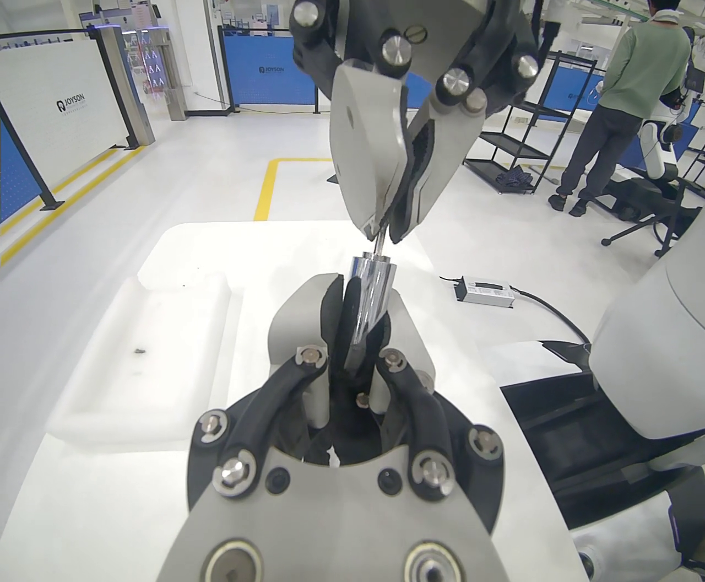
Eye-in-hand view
<question>Which side edge, right or left, could the black rack seen at column 488, row 170 reach only after the longer sideways trip?</question>
<answer>left</answer>
<question>If a grasp were aimed at the exact centre of this view, on which side of the shallow white tray seen at column 138, row 388 would the gripper close, right or left?</question>
<answer>right</answer>
